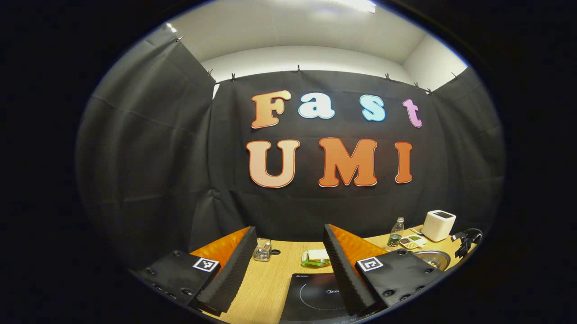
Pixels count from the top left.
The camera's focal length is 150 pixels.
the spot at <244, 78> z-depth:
0.86 m
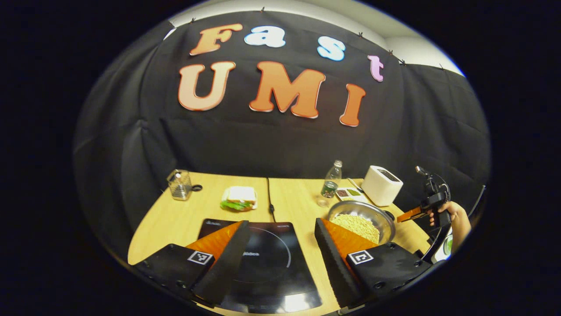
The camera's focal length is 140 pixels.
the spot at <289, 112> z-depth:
0.62 m
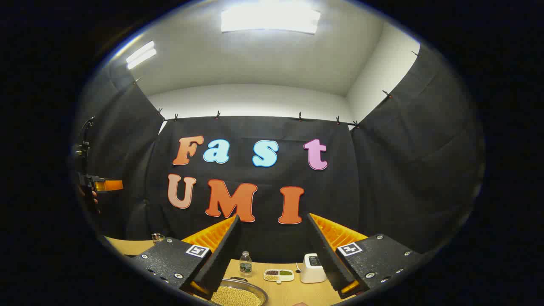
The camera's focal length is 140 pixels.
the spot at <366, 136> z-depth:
0.76 m
